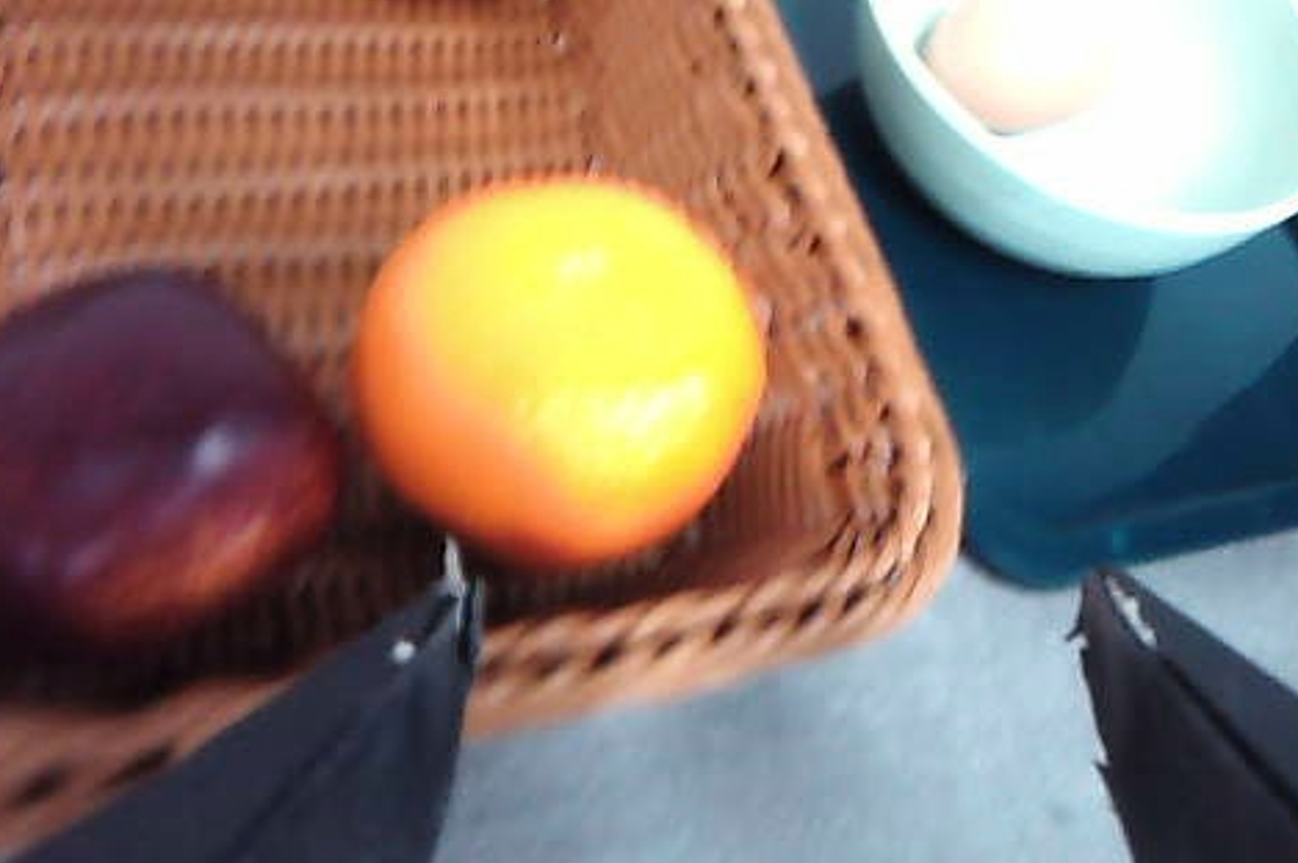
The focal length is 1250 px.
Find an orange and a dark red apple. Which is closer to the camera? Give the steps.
Orange: pixel (557, 358), depth ≈ 21.7 cm
Dark red apple: pixel (123, 460), depth ≈ 18.8 cm
Compare the depths: 18.8 < 21.7
Answer: dark red apple
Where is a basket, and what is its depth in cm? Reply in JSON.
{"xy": [244, 114], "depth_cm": 29.7}
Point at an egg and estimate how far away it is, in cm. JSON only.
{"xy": [1025, 59], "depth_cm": 36.2}
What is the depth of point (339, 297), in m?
0.279
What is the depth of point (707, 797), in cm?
25.5
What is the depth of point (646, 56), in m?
0.310
